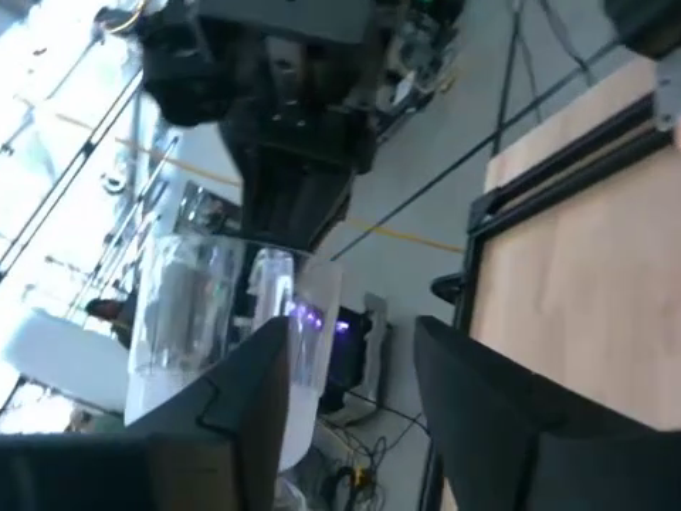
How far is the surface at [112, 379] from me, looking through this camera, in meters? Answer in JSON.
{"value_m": 3.385}

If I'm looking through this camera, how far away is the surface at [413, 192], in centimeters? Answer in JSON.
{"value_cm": 358.4}

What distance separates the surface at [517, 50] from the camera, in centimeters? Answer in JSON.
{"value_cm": 313.1}

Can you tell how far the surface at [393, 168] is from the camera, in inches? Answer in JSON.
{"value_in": 169.5}

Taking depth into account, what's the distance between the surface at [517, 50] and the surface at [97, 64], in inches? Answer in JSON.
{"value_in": 134.5}

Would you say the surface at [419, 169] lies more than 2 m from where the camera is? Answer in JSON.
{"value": true}

